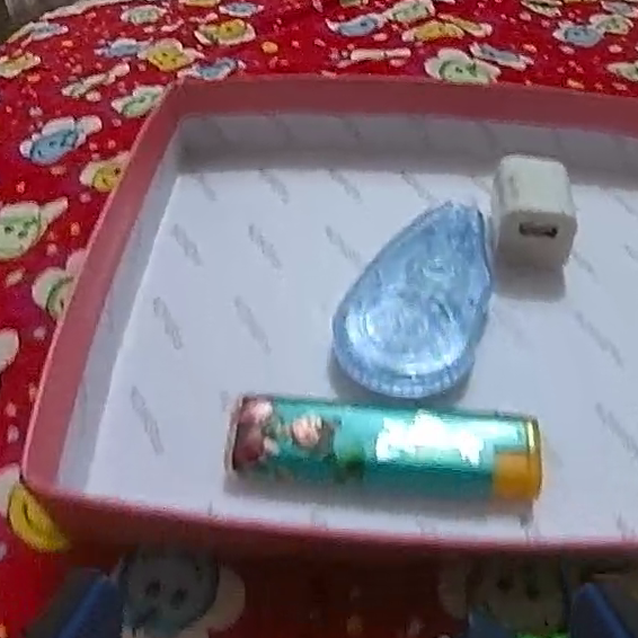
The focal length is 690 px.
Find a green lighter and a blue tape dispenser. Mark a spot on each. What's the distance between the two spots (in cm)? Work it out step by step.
Green lighter: pixel (381, 446), depth ≈ 17.2 cm
Blue tape dispenser: pixel (415, 315), depth ≈ 19.7 cm
Difference across the image ≈ 3.8 cm
Depth difference = 19.7 - 17.2 = 2.5 cm
Distance = √(difference across the image² + depth difference²) = √(3.8² + 2.5²) = 4.5 cm
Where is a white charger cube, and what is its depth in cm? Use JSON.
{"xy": [531, 214], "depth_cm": 20.5}
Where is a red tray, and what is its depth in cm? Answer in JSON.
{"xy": [483, 102], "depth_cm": 24.2}
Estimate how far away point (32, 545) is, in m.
0.168
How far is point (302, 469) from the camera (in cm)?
17.2
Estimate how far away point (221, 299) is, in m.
0.215
